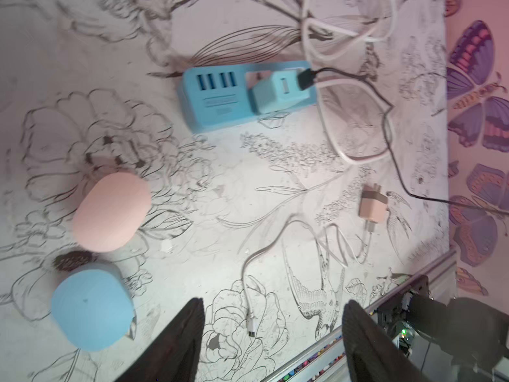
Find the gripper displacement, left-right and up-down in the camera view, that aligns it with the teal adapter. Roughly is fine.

1cm right and 7cm up

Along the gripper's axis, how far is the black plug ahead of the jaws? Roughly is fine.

15cm

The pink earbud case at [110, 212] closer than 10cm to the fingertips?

No

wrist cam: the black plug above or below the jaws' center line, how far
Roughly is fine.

8cm up

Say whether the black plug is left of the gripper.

No

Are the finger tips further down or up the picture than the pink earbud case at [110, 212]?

Down

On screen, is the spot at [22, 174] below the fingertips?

No

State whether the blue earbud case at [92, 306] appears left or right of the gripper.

Left

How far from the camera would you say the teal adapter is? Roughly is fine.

19cm

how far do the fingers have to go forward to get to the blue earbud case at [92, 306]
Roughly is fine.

4cm

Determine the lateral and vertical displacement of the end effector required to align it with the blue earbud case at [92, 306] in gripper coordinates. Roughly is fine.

13cm left and 5cm down

